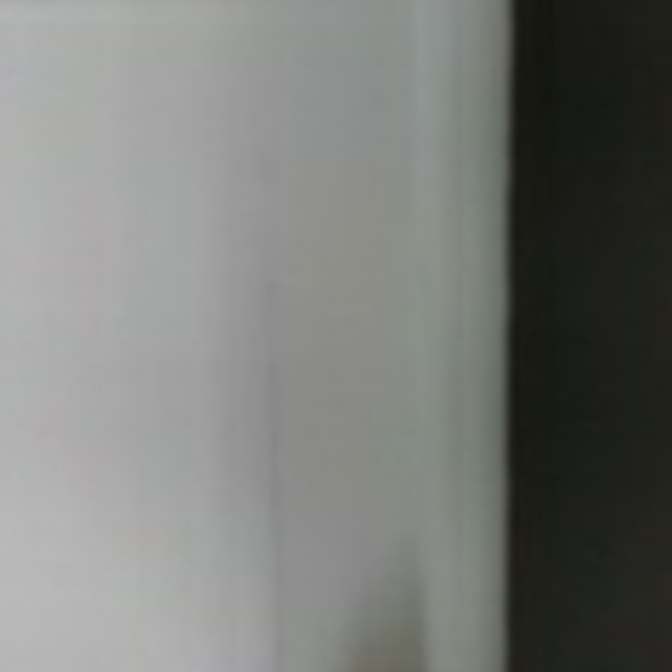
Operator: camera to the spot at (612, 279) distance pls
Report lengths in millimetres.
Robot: Roughly 176 millimetres.
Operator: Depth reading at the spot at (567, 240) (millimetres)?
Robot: Roughly 175 millimetres.
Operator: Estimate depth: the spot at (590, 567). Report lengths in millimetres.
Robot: Roughly 185 millimetres.
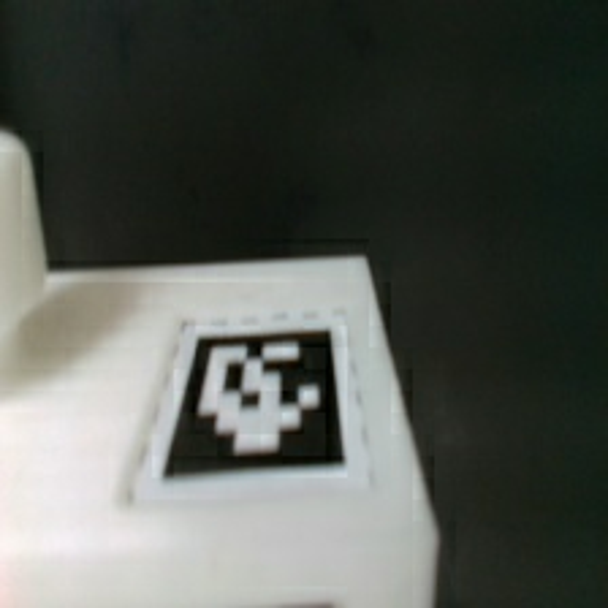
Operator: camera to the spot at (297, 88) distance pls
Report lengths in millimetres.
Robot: Roughly 126 millimetres.
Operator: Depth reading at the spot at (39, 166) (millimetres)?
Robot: Roughly 128 millimetres.
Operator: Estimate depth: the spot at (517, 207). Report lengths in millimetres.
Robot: Roughly 136 millimetres.
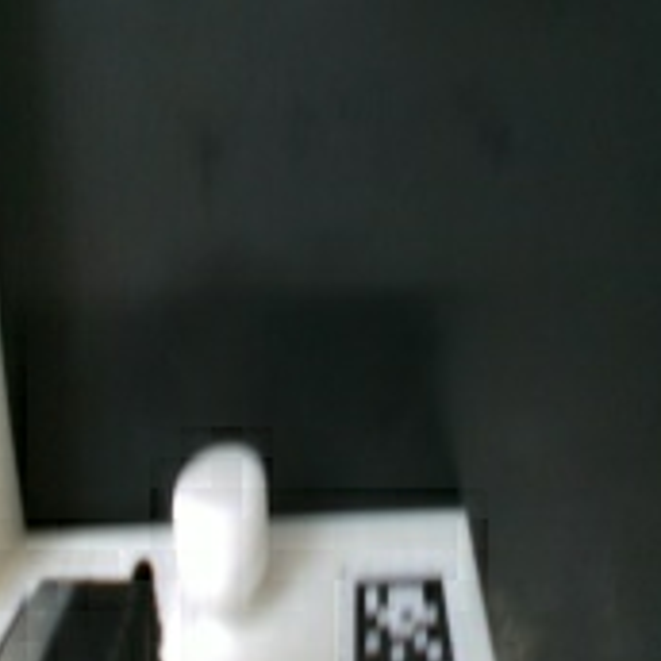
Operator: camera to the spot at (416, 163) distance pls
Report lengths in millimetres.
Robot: Roughly 142 millimetres.
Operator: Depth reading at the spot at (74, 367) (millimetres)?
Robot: Roughly 155 millimetres.
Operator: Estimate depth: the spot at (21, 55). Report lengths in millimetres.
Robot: Roughly 141 millimetres.
